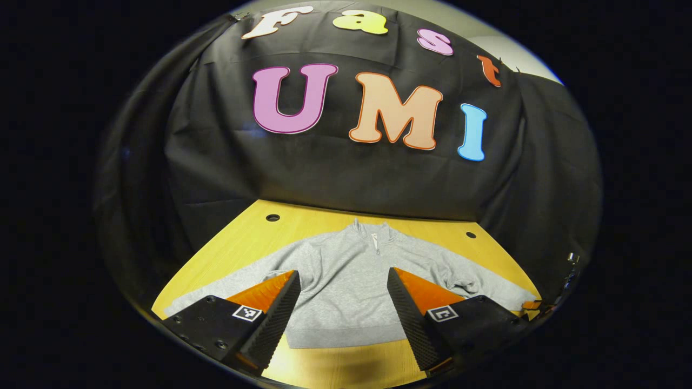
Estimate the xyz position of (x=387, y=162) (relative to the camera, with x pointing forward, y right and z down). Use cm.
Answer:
(58.9, 15.0, -14.8)

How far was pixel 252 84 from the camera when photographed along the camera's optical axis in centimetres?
43.2

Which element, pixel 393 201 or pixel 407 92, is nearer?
pixel 407 92

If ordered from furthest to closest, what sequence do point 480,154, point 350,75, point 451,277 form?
point 480,154
point 350,75
point 451,277

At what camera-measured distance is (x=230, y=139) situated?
0.54 metres

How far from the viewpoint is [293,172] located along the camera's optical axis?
621mm

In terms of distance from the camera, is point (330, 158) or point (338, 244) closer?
point (338, 244)

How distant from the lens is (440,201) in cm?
64.9

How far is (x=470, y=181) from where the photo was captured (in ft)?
1.97

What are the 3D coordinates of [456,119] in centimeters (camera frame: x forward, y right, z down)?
(49.6, 42.1, -34.5)

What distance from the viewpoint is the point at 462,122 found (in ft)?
1.64

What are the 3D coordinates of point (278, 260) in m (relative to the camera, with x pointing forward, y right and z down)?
(0.394, -0.173, 0.179)

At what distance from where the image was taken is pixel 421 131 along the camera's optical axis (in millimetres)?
528

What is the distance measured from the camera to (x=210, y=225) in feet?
2.00

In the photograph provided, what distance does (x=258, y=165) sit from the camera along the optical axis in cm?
60.7

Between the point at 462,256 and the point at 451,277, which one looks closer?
the point at 451,277

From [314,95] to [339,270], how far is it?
59.6cm

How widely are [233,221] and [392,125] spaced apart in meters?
0.67

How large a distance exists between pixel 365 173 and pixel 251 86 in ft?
1.91

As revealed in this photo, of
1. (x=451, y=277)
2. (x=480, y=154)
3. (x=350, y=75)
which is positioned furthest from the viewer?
(x=480, y=154)

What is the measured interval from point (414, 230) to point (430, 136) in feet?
1.32

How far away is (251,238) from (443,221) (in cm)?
77.0

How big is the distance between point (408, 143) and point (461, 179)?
0.29 metres
